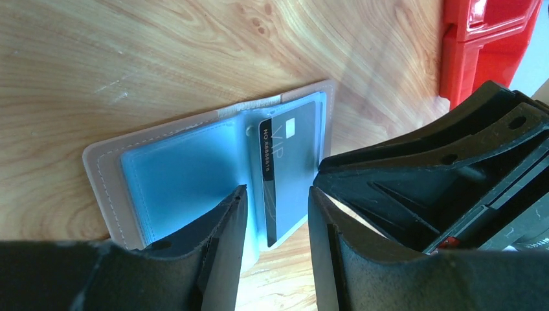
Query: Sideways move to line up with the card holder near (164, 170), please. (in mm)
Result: left 50 millimetres
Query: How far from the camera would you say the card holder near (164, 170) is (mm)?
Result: approximately 125 millimetres
